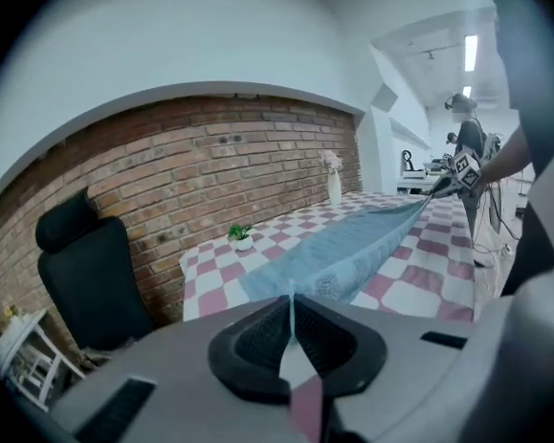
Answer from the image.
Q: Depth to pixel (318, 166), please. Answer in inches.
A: 36 in.
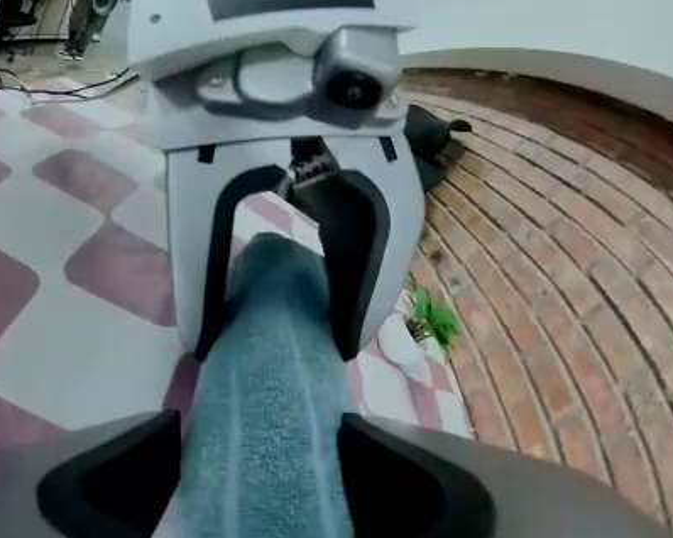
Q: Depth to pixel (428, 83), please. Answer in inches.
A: 45 in.
